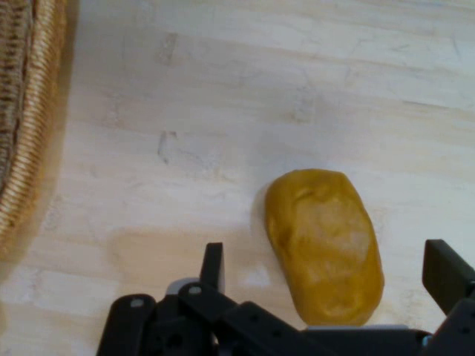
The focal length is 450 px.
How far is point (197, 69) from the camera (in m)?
0.309
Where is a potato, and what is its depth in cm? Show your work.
Location: (324, 240)
Endpoints: (280, 266), (373, 230)
Apparent size = √((373 - 280)² + (266 - 230)²) = 100 px
Real size ≈ 5.4 cm
Depth = focal length × real size / apparent size = 450 × 5.4 / 100 = 24.3 cm
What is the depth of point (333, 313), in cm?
23.5
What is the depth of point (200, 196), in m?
0.294
